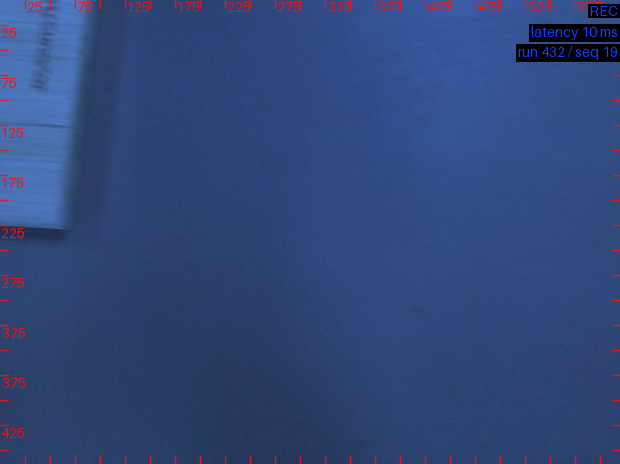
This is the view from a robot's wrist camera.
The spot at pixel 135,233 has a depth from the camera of 39.0 cm.
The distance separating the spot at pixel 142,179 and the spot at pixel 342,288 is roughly 14.6 cm.
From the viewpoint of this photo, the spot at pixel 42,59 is 40.2 cm away.
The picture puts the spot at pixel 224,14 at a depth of 40.2 cm.
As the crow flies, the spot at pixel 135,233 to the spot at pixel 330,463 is 19.0 cm.
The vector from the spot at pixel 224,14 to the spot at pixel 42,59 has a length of 12.1 cm.
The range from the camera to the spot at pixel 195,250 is 38.8 cm.
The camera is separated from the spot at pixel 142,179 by 39.3 cm.
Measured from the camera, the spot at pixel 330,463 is 37.3 cm away.
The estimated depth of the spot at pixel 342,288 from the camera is 38.3 cm.
